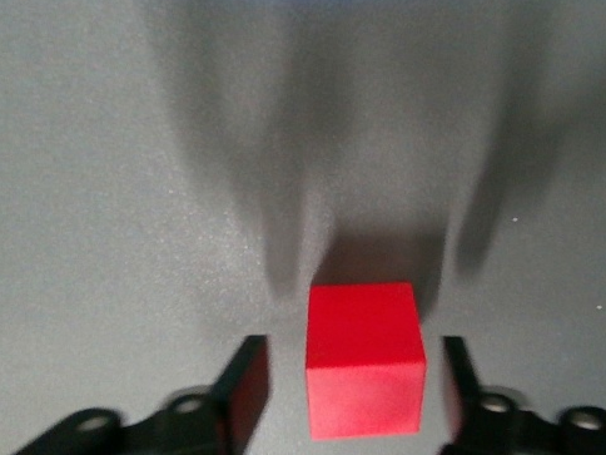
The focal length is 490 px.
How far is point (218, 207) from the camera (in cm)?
15.1
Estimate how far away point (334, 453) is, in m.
0.224
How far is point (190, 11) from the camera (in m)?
0.121
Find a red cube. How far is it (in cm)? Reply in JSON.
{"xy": [366, 357], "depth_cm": 14.2}
